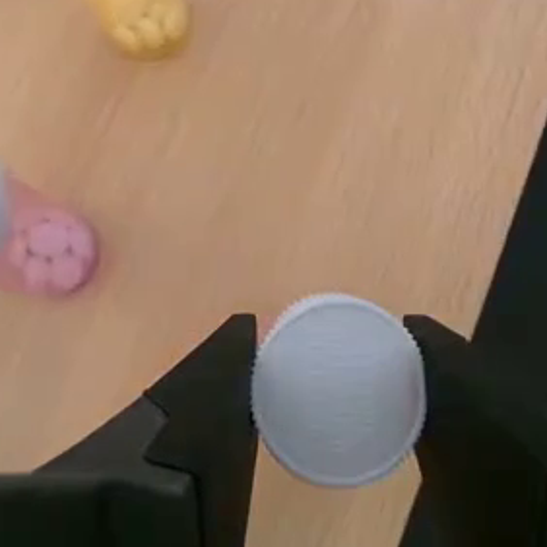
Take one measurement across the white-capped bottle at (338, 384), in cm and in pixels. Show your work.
Actual size: about 2.6 cm
Endpoints: (338, 293), (338, 487)
Size in pixels = 487 - 293 = 194 px
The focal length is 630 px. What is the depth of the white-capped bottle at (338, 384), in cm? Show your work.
Distance from the camera = focal length * actual size / size in pixels = 630 * 2.6 / 194 = 8.4 cm
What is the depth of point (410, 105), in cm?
15.7
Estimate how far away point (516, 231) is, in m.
0.16
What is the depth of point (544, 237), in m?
0.16
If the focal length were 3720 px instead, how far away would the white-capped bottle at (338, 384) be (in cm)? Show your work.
Distance from the camera = focal length * actual size / size in pixels = 3720 * 2.6 / 194 = 49.9 cm
